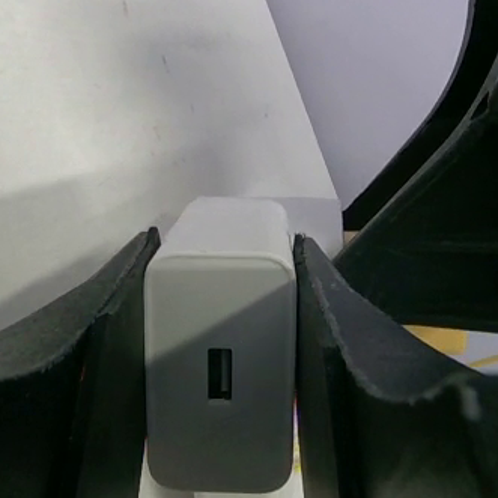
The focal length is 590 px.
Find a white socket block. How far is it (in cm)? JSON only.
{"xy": [220, 276], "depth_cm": 11.7}
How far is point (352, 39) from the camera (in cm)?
62.3
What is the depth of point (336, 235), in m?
0.207
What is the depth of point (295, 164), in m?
0.461
